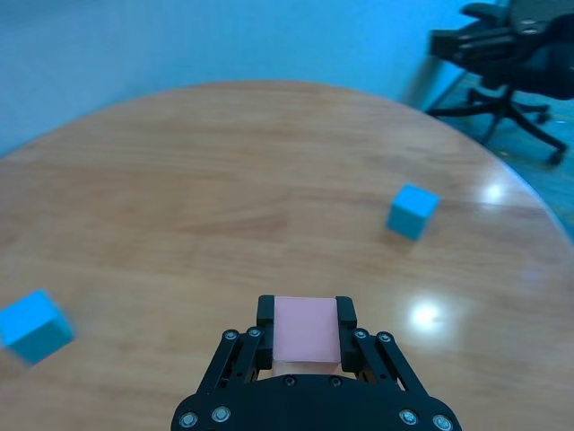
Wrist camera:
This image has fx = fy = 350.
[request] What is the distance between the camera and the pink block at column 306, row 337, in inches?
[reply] 6.1 in
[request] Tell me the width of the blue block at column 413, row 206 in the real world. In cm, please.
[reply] 3.1 cm
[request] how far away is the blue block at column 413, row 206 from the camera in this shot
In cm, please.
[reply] 28.6 cm
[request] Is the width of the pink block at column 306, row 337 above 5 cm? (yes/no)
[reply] No
